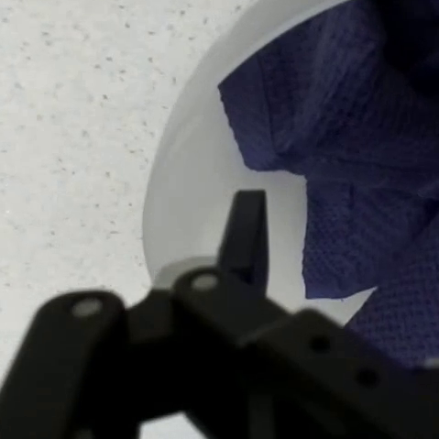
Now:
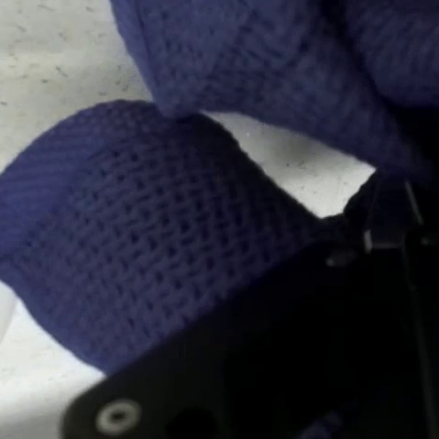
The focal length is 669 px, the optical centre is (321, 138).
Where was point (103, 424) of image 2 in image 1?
on the gripper
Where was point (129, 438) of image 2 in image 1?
on the gripper
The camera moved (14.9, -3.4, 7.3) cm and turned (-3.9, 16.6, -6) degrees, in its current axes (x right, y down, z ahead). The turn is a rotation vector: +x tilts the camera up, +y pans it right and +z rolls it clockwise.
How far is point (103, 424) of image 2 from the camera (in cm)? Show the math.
In image 1: it moves with the camera, so can't triangulate
Depth by eye ≈ 8.3 cm
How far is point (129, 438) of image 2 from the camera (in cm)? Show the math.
In image 1: it moves with the camera, so can't triangulate
Depth by eye ≈ 8.1 cm
